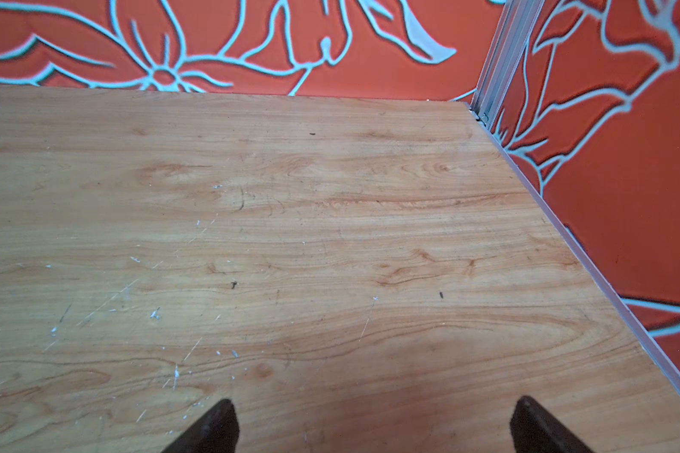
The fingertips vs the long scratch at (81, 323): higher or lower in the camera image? In the camera image, the fingertips appear lower than the long scratch at (81, 323).
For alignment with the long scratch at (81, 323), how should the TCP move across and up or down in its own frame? Shift 17.6 centimetres left and 2.9 centimetres down.
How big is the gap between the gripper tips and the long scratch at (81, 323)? I estimate 19.4 centimetres.
